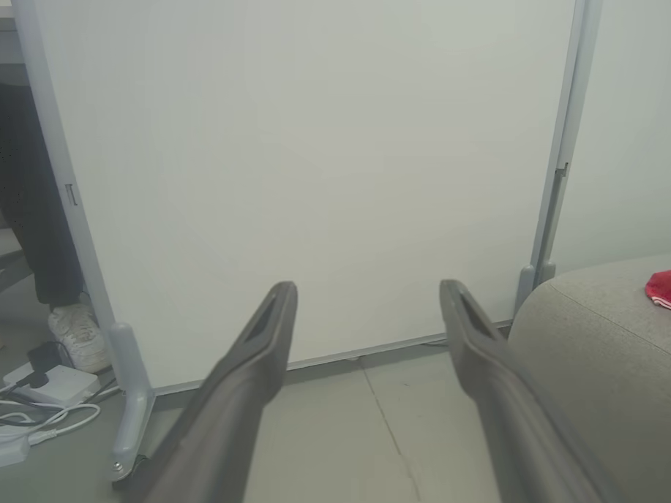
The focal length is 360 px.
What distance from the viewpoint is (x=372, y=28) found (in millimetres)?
571

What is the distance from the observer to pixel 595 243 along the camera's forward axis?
906mm

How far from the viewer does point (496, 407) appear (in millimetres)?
62

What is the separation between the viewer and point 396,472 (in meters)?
0.61

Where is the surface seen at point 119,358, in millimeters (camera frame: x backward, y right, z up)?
(-686, -389, -194)

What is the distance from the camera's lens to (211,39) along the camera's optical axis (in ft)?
1.74

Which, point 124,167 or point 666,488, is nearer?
point 666,488

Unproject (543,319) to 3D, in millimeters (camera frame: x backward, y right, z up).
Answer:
(-557, 340, -112)

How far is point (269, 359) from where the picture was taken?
0.08 m

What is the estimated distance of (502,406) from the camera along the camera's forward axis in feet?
0.20

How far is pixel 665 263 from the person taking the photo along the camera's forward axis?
0.55 metres

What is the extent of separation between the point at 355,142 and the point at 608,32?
604 mm

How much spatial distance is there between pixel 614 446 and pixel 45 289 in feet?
3.85

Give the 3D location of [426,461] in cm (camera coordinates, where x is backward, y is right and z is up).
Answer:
(-62.6, 16.1, -37.3)

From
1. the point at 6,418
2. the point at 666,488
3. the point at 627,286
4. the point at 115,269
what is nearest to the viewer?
the point at 666,488

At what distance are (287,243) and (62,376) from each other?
0.64 metres

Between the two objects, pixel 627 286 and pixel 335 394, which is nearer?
pixel 627 286

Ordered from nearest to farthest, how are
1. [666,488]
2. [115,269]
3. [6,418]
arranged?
1. [666,488]
2. [115,269]
3. [6,418]

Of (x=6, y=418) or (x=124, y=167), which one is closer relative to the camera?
(x=124, y=167)

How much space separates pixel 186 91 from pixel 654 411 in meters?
0.76

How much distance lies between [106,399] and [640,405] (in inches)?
38.56

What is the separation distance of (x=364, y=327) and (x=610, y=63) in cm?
80.5

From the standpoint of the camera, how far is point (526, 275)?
0.87 metres
